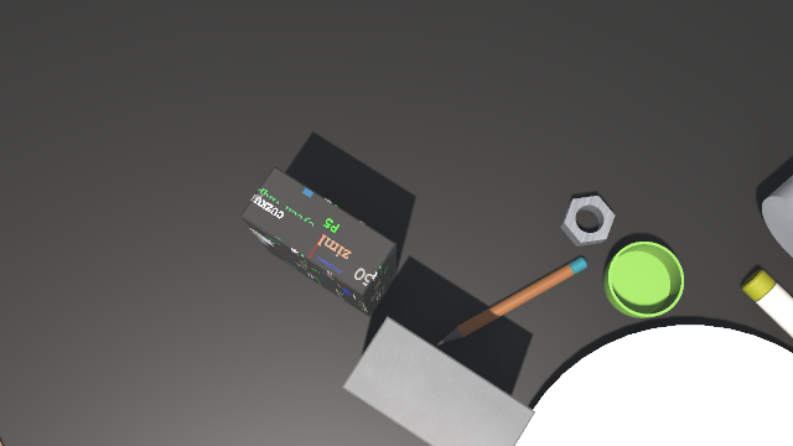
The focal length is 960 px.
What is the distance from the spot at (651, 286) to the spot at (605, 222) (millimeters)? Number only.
46

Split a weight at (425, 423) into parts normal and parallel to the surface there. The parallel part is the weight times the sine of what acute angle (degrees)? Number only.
0

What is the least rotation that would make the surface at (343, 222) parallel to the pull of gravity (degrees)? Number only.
90

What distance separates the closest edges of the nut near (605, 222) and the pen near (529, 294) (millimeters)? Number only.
7

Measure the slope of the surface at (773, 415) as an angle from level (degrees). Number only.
0

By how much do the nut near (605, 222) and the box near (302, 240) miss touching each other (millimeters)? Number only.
100

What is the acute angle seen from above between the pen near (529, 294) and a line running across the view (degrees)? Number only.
29

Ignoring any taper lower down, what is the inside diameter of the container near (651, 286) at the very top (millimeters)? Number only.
39

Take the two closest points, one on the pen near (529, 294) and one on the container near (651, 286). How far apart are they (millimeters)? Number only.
10

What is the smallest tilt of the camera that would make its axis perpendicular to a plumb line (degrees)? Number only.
79

